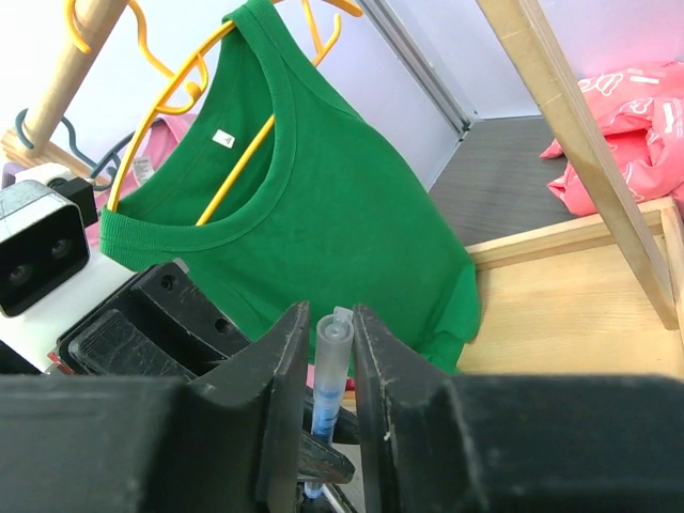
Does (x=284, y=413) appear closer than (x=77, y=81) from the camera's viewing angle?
Yes

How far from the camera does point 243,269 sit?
0.407 metres

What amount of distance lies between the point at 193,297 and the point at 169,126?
44.9 cm

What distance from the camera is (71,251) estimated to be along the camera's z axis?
18.1cm

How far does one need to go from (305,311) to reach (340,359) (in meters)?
0.019

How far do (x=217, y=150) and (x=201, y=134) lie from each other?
2.0 centimetres

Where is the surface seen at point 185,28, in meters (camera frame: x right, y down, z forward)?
(-0.228, -0.353, 0.630)

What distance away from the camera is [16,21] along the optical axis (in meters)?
0.534

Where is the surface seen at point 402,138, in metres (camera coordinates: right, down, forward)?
(0.138, -0.257, 0.876)

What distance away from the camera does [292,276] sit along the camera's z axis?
0.440 m

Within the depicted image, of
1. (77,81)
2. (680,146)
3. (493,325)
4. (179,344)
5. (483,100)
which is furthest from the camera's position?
(483,100)

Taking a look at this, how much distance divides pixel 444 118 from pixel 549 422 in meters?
0.969

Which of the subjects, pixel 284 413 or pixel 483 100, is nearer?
pixel 284 413

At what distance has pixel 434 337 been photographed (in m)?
0.601

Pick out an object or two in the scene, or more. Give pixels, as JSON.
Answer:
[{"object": "clear cap", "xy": [335, 347]}]

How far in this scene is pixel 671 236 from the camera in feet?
1.428

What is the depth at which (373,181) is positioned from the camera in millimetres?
473

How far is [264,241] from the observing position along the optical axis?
0.415 meters
